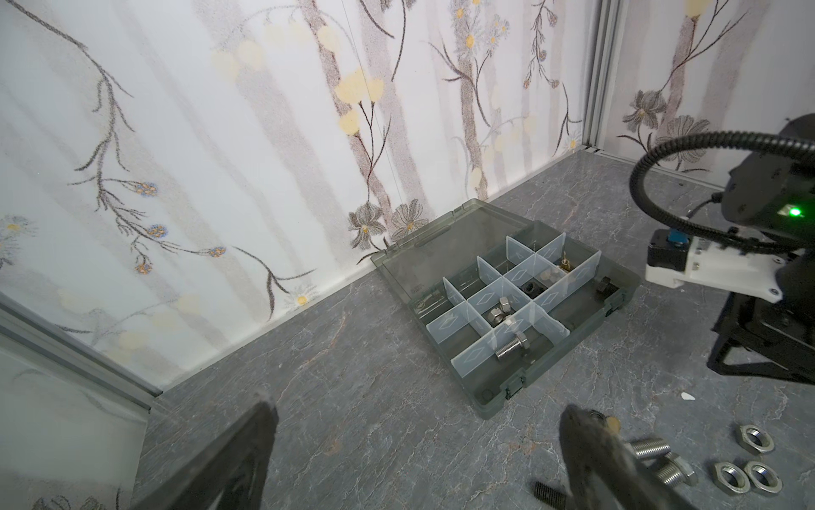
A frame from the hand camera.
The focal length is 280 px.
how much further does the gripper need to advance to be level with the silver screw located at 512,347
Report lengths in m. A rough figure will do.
0.24 m

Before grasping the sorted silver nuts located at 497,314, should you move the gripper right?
Yep

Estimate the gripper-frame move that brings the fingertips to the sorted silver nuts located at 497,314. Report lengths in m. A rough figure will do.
Right: 0.12 m / down: 0.18 m / forward: 0.28 m

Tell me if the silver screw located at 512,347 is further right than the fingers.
Yep

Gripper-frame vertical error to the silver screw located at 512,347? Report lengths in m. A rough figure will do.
Down: 0.21 m

